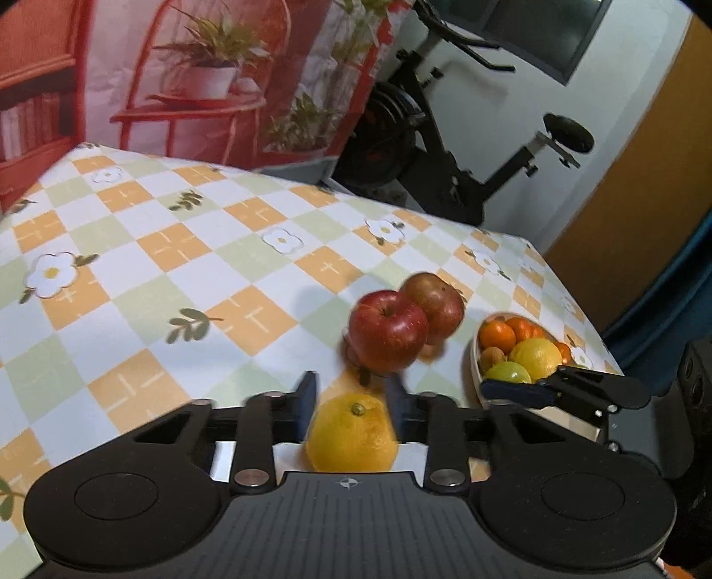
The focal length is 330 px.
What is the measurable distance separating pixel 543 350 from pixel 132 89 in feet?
2.681

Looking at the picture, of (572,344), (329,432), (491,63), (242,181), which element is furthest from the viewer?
(491,63)

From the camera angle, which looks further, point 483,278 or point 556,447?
point 483,278

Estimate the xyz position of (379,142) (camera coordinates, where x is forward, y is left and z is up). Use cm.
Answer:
(127.6, -12.4, 65.7)

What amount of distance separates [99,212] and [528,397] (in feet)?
1.412

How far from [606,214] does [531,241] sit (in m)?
0.703

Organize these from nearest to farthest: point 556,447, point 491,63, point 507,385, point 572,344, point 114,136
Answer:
point 556,447 < point 507,385 < point 572,344 < point 114,136 < point 491,63

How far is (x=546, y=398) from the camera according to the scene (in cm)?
20.9

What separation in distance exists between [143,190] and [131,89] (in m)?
0.400

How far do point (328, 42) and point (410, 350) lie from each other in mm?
989

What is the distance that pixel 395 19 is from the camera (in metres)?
0.879

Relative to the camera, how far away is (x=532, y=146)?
38.34 inches

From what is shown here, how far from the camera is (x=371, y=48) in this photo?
93.3cm

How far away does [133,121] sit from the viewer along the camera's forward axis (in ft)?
1.741

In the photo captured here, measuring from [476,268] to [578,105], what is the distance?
1.205 meters

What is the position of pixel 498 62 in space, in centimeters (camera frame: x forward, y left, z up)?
(108.1, -65.5, 104.9)

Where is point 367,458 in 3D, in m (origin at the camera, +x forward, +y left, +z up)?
(0.147, -0.008, -0.075)

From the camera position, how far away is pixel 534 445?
0.065 metres

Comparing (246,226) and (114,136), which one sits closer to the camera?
(246,226)

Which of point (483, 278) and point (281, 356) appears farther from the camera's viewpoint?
point (483, 278)

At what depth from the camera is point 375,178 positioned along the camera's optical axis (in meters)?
1.379

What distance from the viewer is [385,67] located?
1.150 m

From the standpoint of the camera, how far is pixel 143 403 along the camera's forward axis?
0.586 feet
